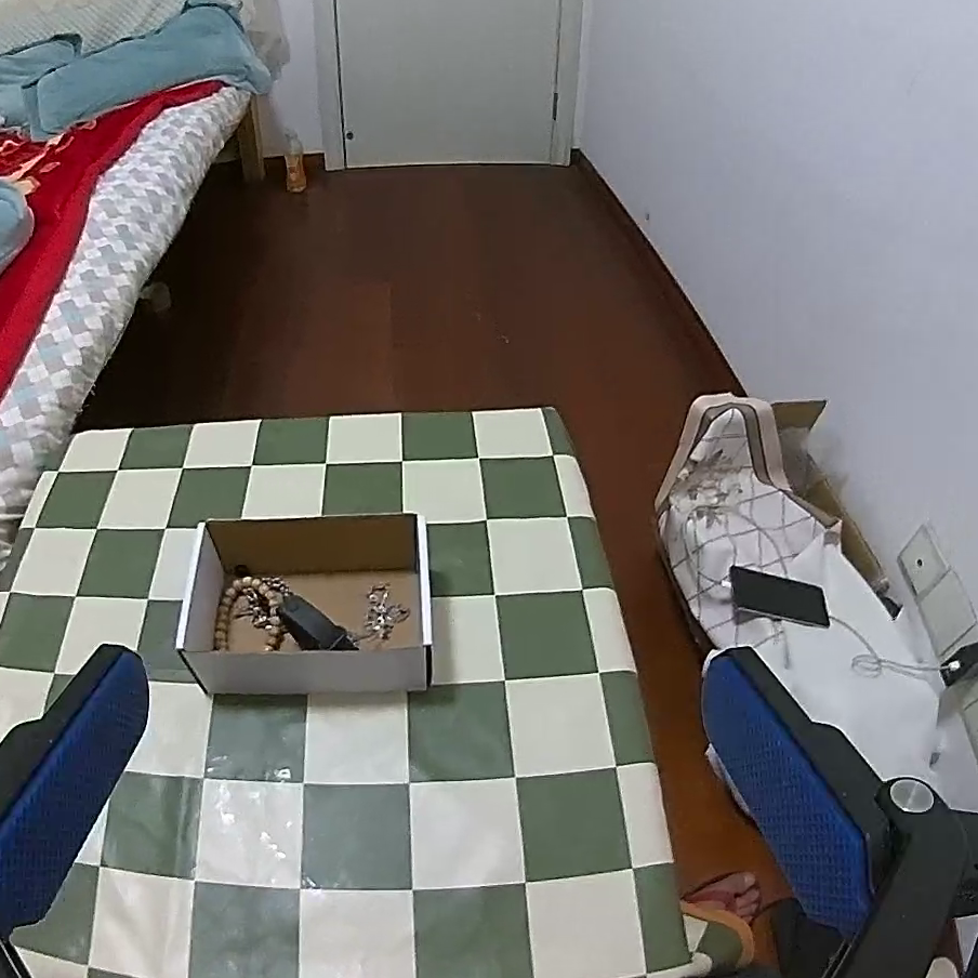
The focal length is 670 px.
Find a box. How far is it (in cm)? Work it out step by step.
Location: (329, 557)
Edges: (301, 518), (305, 694)
Apparent span = sqrt((305 - 301)^2 + (694 - 518)^2) = 176 px
Physical span: about 13.8 cm
Distance from the camera = focal length * physical span / apparent span = 670 * 13.8 / 176 = 52.5 cm
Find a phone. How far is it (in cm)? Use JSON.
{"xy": [755, 592], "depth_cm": 80.0}
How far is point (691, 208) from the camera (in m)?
1.450
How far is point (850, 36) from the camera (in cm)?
73.2
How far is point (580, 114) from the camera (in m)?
2.204
